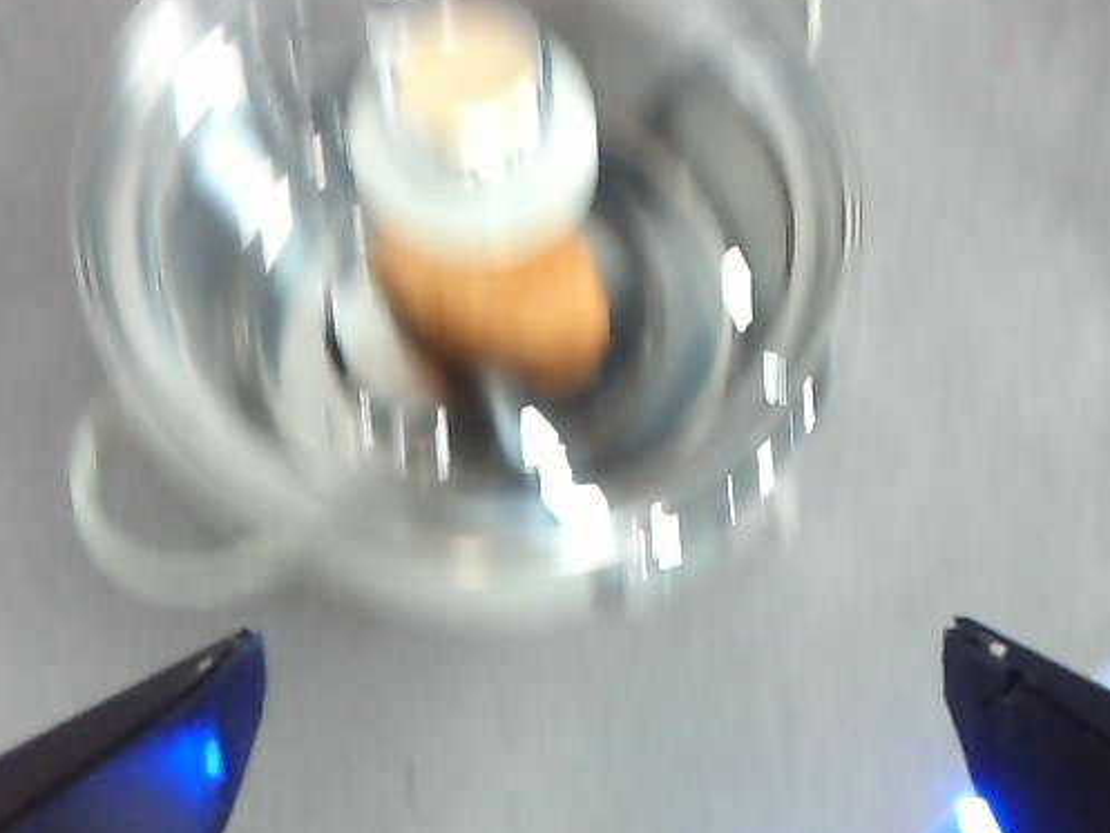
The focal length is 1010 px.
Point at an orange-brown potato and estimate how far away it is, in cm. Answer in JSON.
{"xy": [503, 307], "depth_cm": 35.3}
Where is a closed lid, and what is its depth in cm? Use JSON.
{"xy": [713, 251], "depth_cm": 41.5}
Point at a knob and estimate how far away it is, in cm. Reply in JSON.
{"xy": [472, 121], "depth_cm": 26.1}
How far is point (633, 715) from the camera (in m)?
0.416
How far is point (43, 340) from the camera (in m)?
0.444
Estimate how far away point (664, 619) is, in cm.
42.6
